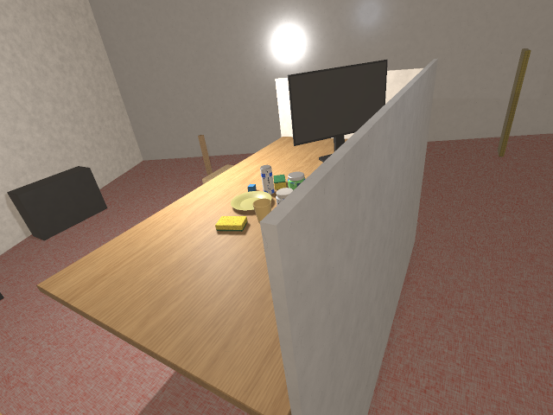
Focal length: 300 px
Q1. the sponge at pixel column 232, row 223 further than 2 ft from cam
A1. yes

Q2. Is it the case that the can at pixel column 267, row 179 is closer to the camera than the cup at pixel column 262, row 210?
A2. no

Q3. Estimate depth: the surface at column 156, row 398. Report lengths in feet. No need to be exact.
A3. 5

